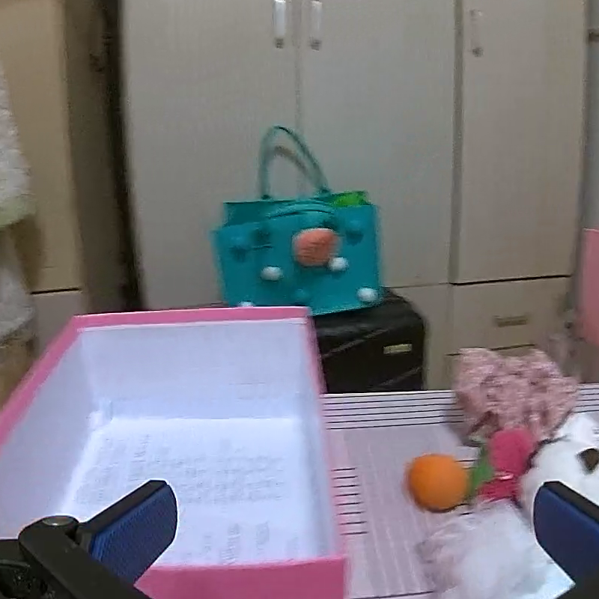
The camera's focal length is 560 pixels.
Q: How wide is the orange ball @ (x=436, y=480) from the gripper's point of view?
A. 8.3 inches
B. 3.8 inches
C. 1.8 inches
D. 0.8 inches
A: C
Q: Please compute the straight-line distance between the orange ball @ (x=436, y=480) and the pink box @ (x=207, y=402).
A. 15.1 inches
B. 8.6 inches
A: B
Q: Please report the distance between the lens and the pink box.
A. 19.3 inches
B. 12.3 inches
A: A
